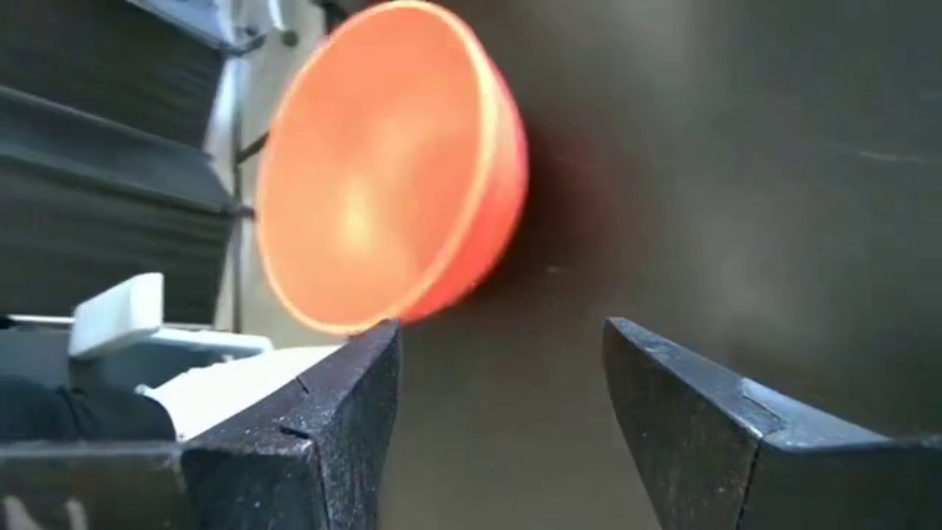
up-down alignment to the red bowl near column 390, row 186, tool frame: 0.1 cm up
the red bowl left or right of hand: Left
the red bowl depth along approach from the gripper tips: 18.0 cm
